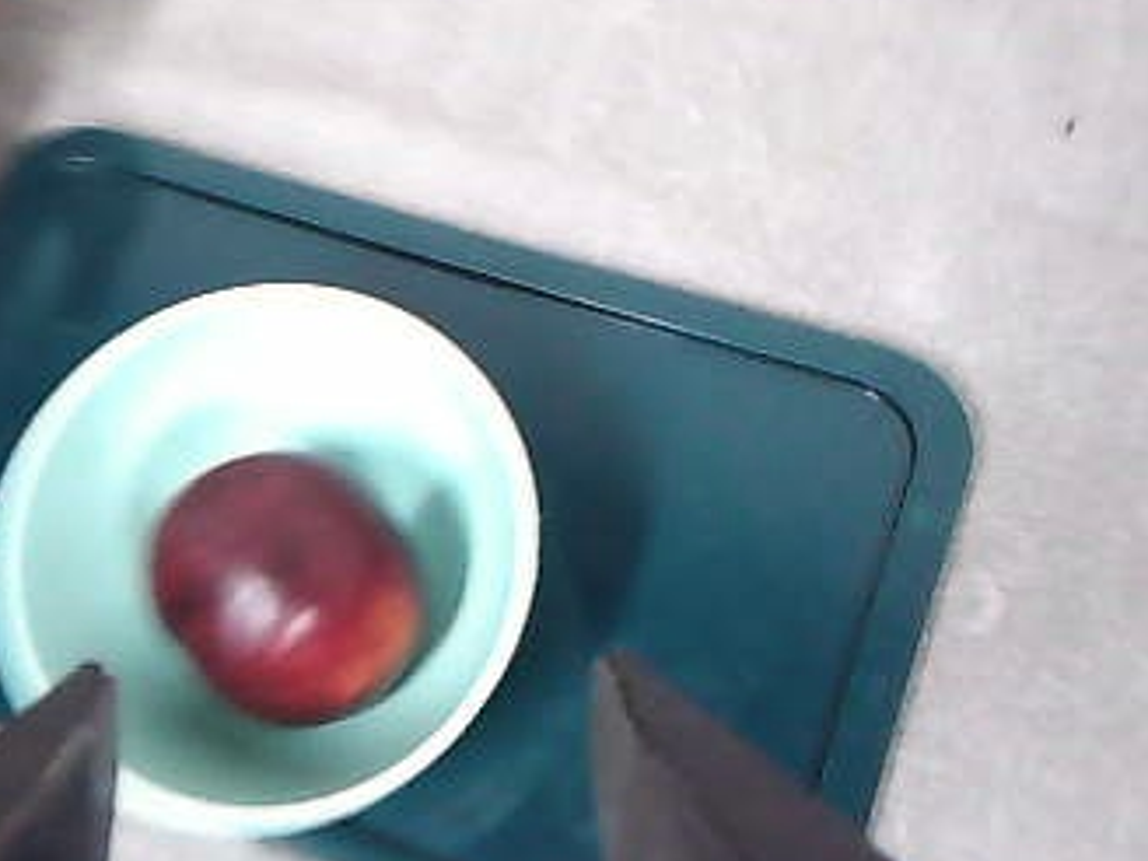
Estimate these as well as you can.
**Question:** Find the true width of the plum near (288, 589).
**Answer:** 53 mm

